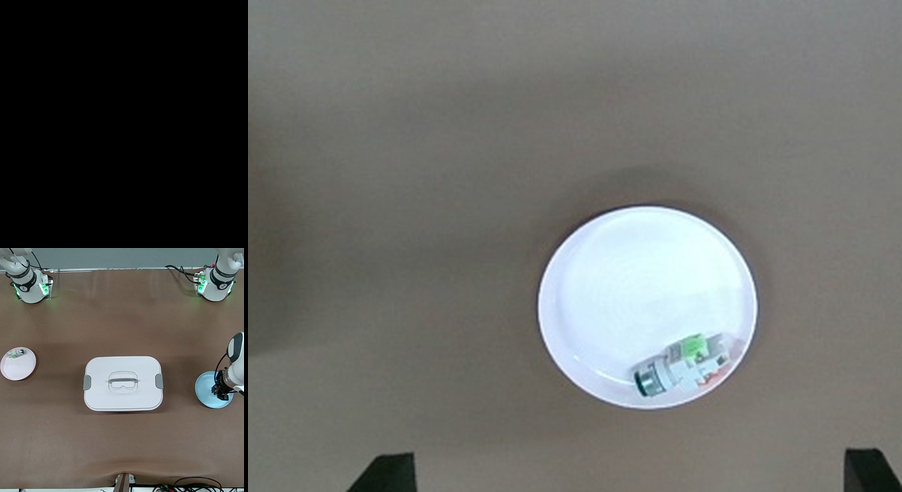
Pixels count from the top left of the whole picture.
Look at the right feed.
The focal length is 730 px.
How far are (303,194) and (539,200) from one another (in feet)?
0.64

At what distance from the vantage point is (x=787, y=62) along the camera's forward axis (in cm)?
55.4

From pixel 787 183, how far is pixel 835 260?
82mm

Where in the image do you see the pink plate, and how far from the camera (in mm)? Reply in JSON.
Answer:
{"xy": [620, 291], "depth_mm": 627}

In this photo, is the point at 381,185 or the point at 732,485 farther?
the point at 732,485

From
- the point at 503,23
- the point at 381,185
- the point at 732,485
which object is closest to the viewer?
the point at 503,23

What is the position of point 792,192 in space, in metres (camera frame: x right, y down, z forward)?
(0.181, -0.044, 0.586)

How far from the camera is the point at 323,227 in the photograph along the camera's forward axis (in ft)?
2.11

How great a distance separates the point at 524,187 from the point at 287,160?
19.4 centimetres

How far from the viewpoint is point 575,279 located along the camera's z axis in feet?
2.06

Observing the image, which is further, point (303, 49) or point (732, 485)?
point (732, 485)

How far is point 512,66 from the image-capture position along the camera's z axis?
0.58m

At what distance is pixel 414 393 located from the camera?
0.69 meters

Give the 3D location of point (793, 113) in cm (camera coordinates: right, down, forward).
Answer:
(17.7, -10.7, 56.6)

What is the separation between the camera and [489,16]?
57.1 cm

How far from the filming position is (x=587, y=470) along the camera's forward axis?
69.2cm

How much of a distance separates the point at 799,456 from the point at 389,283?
402 millimetres

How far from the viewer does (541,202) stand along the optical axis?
61.5cm
